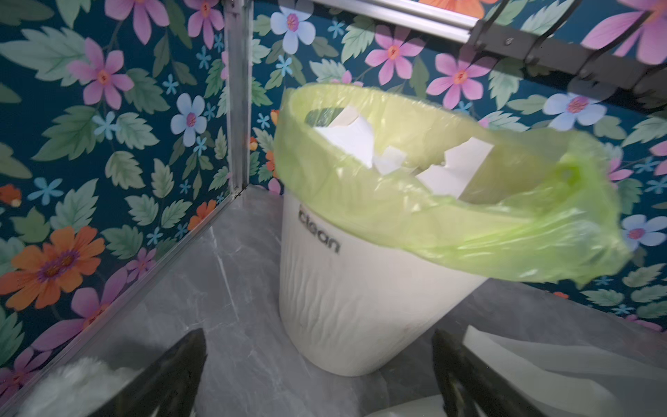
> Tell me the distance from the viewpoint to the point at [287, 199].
Depth: 0.223 m.
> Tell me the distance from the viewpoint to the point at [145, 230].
Depth: 0.401 m.
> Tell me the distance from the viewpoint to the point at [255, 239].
Depth: 0.486 m.
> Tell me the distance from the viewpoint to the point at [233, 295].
Depth: 0.386 m.
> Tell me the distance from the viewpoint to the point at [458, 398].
Depth: 0.080 m.
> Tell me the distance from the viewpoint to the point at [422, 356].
Depth: 0.378 m.
